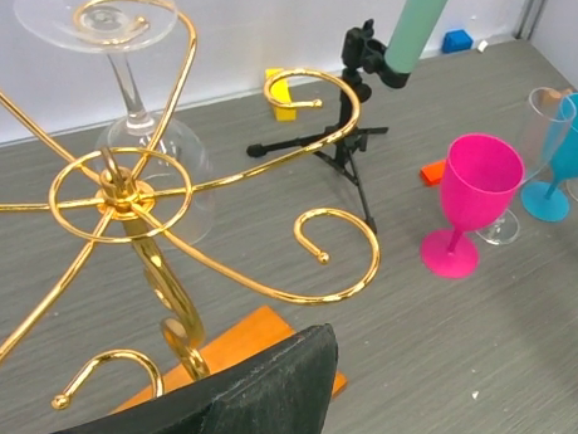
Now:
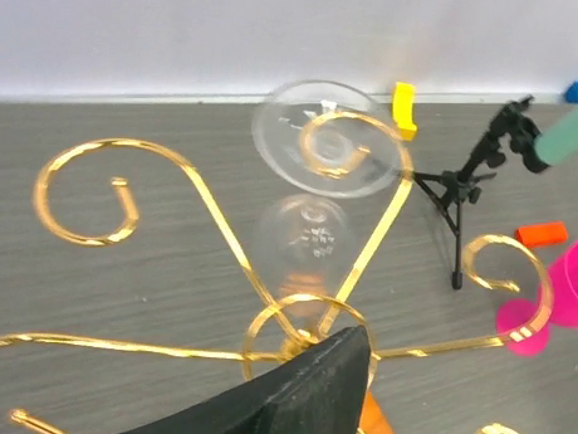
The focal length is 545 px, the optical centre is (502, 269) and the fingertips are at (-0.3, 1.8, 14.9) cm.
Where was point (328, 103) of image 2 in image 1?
out of view
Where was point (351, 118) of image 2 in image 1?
[125, 2]
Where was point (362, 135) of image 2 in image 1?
[140, 8]
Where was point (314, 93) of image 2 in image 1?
out of view
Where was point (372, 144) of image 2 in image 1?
[153, 19]
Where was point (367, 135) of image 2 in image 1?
[145, 12]
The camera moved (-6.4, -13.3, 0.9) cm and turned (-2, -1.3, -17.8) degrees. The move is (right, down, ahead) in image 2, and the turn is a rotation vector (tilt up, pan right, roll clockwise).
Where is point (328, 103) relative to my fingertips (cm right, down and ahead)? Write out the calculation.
Match in image 1: out of view, so can't triangulate
Estimated depth ≈ 28.1 cm
Right of the camera = (x − centre x) × depth / focal length = (328 − 502) × 28.1 / 545 = -9.0 cm
Down from the camera = (y − centre y) × depth / focal length = (103 − 269) × 28.1 / 545 = -8.6 cm
Offset = (right, down, depth) − fingertips = (-9.0, -8.6, 28.1) − (-0.3, 1.8, 14.9) = (-8.7, -10.4, 13.2) cm
Is that point where the fingertips would close? no
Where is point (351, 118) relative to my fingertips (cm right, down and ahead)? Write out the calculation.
Match in image 1: (125, 2)
Lens distortion: small
With the camera's turn undone = (125, 2) rotated by (2, 1.3, 17.8) degrees = (238, -120)
Disparity in y = -120 − 118 = -238 px
Pixels from centre = -120 − 269 = -389 px
Depth = (focal length × move down − pixels from centre × move ahead) / disparity = (545 × (-13.3) − (-389) × 0.9) / (-238) = (-7248.5 − (-350.1)) / (-238) = -6898.4 / (-238) = 29.0 cm
Right of the camera = (x − centre x) × depth / focal length = (351 − 502) × 29.0 / 545 = -8.0 cm
Down from the camera = (y − centre y) × depth / focal length = (118 − 269) × 29.0 / 545 = -8.0 cm
Offset = (right, down, depth) − fingertips = (-8.0, -8.0, 29.0) − (-0.3, 1.8, 14.9) = (-7.7, -9.8, 14.1) cm
Is that point where the fingertips would close? no
